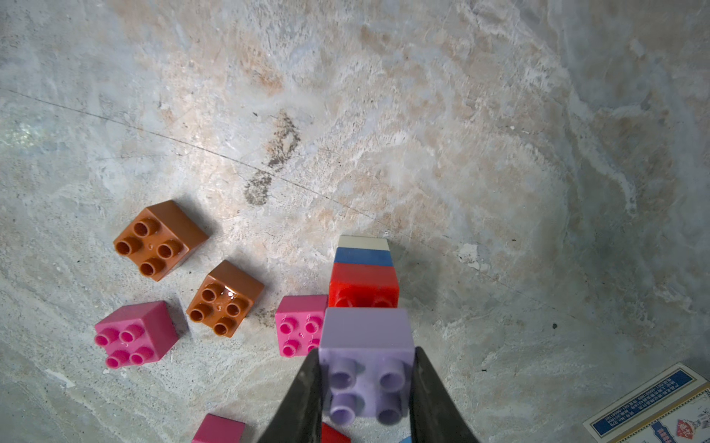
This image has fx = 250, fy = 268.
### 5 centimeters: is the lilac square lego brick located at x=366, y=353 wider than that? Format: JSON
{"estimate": false}

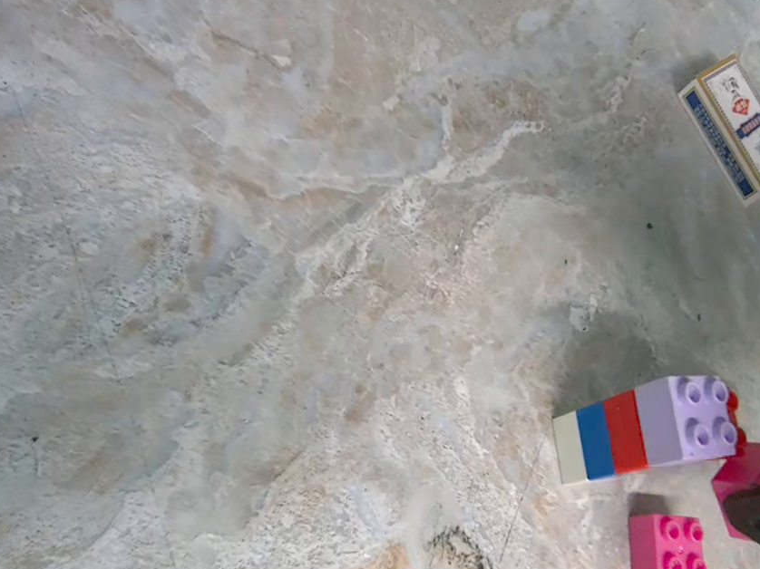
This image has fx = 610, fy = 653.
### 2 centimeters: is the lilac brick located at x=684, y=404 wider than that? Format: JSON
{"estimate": true}

